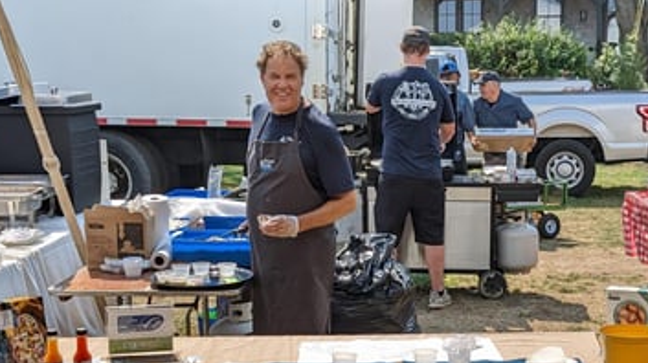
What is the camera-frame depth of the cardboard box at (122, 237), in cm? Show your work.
Edge pixels: (84, 237), (153, 237)
Actual size across the line of sight ≈ 29.6 cm
Size in pixels = 153 - 84 = 69 px
Focal length ≈ 980 px
Distance = focal length * actual size / size in pixels = 980 * 29.6 / 69 = 420.4 cm
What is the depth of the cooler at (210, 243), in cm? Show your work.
Edge pixels: (170, 239), (250, 246)
Actual size across the line of sight ≈ 37.5 cm
Size in pixels = sqrt((250 - 170)^2 + (246 - 239)^2) = 80 px
Distance = focal length * actual size / size in pixels = 980 * 37.5 / 80 = 459.4 cm
